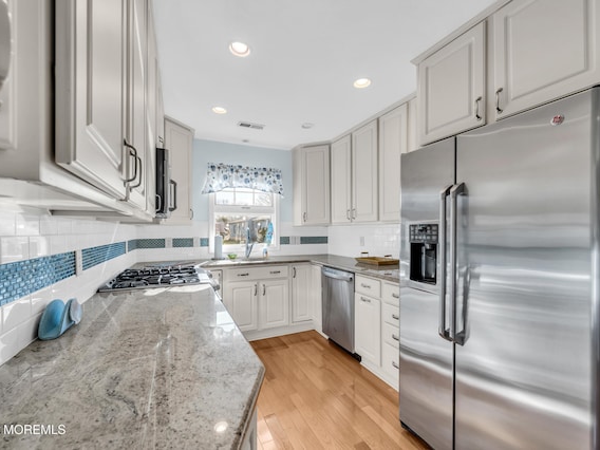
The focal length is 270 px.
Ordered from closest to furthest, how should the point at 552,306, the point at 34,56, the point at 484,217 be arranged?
1. the point at 34,56
2. the point at 552,306
3. the point at 484,217

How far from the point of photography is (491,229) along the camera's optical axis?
47.5 inches

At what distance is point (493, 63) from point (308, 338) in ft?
9.58

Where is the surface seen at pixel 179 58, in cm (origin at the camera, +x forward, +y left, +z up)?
(179, 79, 109)

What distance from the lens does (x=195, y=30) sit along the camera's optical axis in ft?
5.08

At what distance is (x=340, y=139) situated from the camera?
3244 millimetres

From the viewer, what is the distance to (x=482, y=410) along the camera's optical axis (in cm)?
125

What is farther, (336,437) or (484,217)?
(336,437)

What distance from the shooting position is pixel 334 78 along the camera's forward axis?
6.68 ft

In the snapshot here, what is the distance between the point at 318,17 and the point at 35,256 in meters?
1.67

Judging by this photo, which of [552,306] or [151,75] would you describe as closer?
[552,306]

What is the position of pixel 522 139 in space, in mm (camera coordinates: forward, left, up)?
(1122, -911, 349)

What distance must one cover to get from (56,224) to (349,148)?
263 cm

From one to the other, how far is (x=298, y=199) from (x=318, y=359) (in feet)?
6.32

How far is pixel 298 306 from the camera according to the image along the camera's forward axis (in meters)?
3.27

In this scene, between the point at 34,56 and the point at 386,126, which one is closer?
the point at 34,56

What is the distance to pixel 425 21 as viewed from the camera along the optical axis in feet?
4.84

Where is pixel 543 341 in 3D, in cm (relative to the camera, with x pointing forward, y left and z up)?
(105, -93, -45)

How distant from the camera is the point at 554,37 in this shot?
1.14 metres

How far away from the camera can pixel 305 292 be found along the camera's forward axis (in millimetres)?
3321

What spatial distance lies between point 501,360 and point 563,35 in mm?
1373

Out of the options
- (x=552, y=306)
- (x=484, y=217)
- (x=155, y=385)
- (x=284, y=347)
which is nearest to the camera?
(x=155, y=385)

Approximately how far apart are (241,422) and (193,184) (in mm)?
3158
